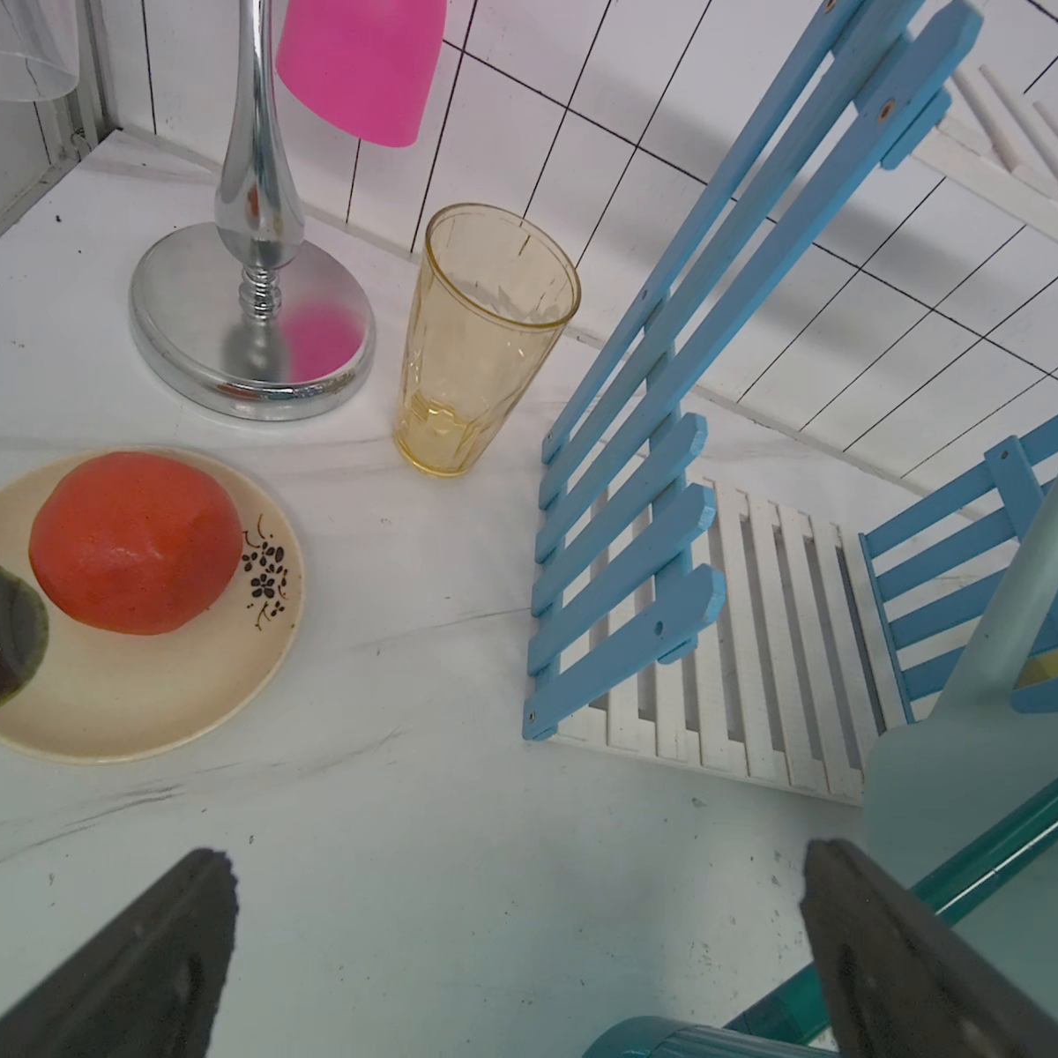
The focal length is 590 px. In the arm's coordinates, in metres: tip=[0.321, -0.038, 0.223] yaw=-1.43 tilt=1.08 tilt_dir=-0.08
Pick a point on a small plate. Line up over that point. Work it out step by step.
Small plate: pixel (78, 692)
Going straight down, the gripper lands at: (306, 910)
Offset right in the picture ~ -0.112 m
Offset up in the picture ~ 0.077 m
Picture right, in the arm's axes = (cos(yaw), sin(yaw)) = (cos(-1.43), sin(-1.43)) = (0.140, -0.990)
Picture up, in the arm's axes = (-sin(yaw), cos(yaw)) = (0.990, 0.140)
Move = offset right * picture right + offset up * picture up = -0.112 * (0.140, -0.990) + 0.077 * (0.990, 0.140) = (0.061, 0.122) m
Goal = tip + move = (0.321, -0.038) + (0.061, 0.122) = (0.382, 0.084) m
Distance to move = sqrt(0.061**2 + 0.122**2) = 0.136 m
Lined up before moving (within 0.02 m)? 0.136 >= 0.02, so no
